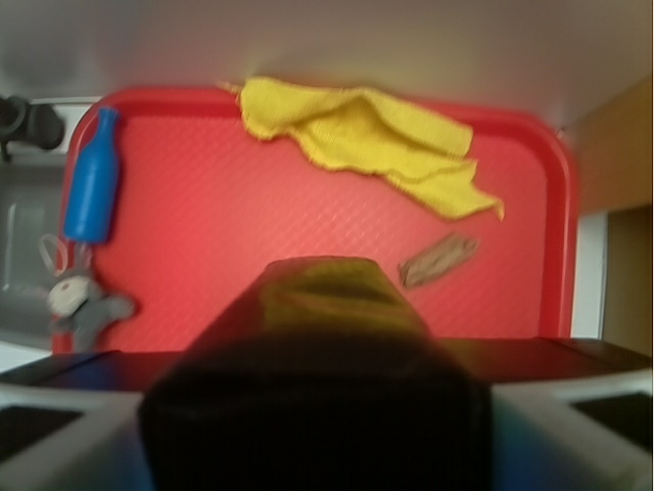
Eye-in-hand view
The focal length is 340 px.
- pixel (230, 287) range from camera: 0.27 m
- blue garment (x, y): not in this picture
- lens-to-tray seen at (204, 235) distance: 0.27 m
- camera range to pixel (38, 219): 0.28 m
